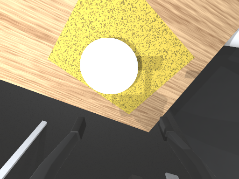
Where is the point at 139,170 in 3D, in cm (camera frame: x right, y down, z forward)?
(36.0, 144.3, 196.1)

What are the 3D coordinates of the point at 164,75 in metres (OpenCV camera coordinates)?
(0.140, -0.045, 0.348)

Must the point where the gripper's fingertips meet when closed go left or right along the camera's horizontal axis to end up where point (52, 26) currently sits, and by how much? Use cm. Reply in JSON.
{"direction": "left", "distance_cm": 17.8}

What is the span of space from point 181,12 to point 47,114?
159.8 centimetres

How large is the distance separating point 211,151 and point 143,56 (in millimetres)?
482

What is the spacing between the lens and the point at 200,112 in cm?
56.1

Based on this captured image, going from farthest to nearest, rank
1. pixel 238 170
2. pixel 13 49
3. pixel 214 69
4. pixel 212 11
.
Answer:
1. pixel 214 69
2. pixel 238 170
3. pixel 13 49
4. pixel 212 11

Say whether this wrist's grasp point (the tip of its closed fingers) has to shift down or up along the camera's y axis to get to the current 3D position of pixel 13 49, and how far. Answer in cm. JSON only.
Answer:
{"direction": "up", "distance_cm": 15.7}

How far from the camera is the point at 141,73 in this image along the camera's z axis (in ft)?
1.137

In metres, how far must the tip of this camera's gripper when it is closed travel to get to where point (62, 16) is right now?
0.299

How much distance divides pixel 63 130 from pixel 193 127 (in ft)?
4.979

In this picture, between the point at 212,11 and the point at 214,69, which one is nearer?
the point at 212,11

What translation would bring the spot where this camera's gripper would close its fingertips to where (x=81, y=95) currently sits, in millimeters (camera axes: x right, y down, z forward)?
(-137, -19, 246)

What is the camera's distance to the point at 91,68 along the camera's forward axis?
33.4cm

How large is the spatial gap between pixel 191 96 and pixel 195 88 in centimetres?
5.1

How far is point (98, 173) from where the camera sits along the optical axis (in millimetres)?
2038

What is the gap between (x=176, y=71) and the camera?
1.119 ft

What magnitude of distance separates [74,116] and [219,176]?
1350 millimetres

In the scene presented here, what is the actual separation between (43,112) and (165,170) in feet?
7.046

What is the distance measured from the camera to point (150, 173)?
2.001m

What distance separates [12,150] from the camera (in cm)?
173.6

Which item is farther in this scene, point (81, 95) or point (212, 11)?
point (81, 95)

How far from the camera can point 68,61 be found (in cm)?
33.3

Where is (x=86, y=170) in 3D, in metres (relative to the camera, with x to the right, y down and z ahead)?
(-0.595, 1.436, 1.974)

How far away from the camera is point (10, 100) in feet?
4.179

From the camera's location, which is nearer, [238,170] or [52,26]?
[52,26]

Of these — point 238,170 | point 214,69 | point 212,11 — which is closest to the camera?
point 212,11
